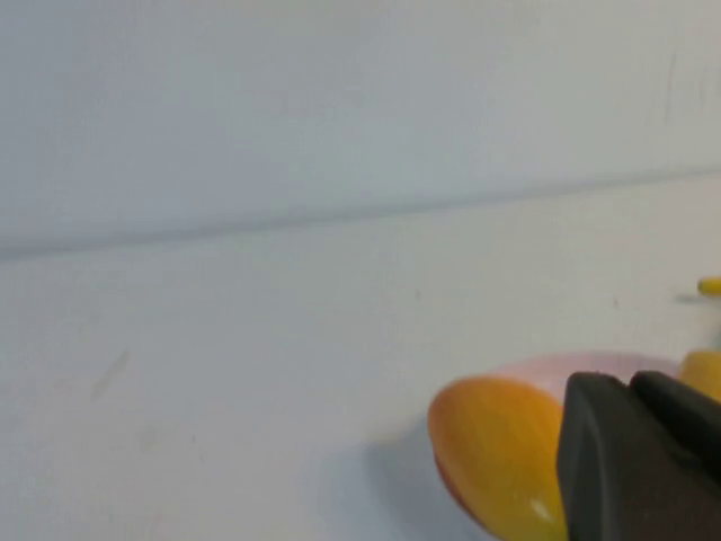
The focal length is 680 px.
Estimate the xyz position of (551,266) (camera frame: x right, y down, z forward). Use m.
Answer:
(0.171, -0.017, 0.603)

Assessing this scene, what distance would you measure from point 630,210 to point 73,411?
55.4 cm

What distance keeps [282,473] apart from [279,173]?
414 mm

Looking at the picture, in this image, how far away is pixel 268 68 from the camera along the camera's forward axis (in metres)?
0.668

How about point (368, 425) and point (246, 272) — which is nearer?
point (368, 425)

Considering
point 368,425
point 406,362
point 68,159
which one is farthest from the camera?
point 68,159

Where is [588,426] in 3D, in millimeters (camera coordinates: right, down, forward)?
(31, 19, 92)

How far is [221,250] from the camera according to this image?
0.727 meters

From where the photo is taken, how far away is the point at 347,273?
63.7cm

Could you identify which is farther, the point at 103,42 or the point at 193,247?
the point at 193,247

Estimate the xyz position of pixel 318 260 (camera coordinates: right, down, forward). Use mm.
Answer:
(-38, -25, 673)

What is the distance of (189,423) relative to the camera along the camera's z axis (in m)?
0.441

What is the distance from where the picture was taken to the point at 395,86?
0.694 m

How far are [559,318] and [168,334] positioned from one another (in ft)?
1.019

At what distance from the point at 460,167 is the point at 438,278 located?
0.195 metres

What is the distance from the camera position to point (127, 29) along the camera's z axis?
0.632 meters

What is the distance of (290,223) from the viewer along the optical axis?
75.8 centimetres

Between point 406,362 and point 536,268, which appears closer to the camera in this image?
point 406,362

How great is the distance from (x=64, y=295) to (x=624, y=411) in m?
0.646

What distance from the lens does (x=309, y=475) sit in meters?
0.383

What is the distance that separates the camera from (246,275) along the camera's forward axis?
25.84 inches

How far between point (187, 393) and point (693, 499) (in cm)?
43.2

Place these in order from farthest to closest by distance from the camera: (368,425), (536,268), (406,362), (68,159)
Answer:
(68,159) → (536,268) → (406,362) → (368,425)
